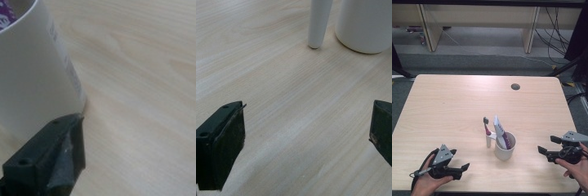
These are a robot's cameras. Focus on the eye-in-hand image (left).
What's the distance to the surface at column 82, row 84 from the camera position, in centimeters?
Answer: It's roughly 25.6 cm from the lens.
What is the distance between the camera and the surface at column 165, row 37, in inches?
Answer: Estimated at 10.6 in.
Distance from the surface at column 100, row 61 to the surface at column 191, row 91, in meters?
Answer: It comes to 0.104 m.
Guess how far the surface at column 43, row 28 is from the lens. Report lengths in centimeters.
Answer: Maybe 17.1 cm.
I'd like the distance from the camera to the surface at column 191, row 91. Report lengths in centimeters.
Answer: That's 21.0 cm.
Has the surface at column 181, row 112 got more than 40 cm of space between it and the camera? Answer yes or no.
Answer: No.
